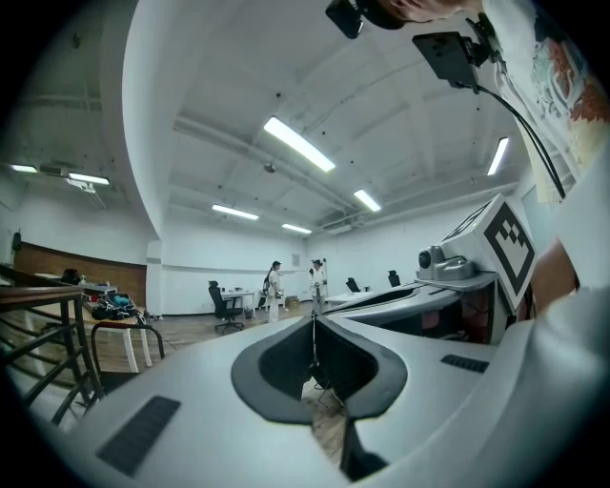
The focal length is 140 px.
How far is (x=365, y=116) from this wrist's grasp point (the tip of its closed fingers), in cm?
317.7

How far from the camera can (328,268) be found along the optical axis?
5.926m

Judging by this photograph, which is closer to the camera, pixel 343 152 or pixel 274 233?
pixel 343 152

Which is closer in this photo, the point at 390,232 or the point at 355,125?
the point at 355,125

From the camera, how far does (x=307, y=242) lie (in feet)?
22.149

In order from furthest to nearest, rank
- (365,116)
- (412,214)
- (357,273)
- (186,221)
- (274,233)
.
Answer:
(274,233)
(357,273)
(412,214)
(186,221)
(365,116)

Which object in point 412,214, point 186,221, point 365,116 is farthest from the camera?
point 412,214

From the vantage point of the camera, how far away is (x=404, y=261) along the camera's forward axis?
4164 mm

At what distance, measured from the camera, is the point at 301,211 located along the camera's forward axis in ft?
16.753

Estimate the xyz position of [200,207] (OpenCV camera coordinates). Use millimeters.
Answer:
(-3326, -1093, 3732)

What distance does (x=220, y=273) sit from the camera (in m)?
4.265

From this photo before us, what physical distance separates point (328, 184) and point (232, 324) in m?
4.301

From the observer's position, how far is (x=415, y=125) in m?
2.031

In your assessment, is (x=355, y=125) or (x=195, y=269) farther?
(x=195, y=269)

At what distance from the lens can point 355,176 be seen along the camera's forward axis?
3600 mm

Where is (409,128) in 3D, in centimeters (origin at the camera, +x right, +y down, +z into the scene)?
(203.1, -235.0, 212.5)

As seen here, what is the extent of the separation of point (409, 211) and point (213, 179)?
5.542 m

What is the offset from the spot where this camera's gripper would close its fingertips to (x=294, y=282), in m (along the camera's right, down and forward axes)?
(-0.690, 1.672, 6.026)

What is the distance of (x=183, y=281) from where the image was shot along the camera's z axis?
3409 mm

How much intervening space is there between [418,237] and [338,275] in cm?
318.8

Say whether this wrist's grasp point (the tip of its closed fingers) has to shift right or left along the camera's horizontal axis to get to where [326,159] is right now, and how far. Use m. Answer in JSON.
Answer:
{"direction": "right", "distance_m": 0.245}

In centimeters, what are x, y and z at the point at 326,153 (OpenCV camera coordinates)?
(36.4, -194.9, 285.2)

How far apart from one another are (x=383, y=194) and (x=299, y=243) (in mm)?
4178

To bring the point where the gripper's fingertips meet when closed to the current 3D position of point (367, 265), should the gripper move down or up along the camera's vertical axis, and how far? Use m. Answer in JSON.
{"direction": "down", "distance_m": 0.749}

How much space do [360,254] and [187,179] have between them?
19.057 feet

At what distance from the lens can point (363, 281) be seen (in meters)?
4.928

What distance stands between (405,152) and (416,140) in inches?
16.49
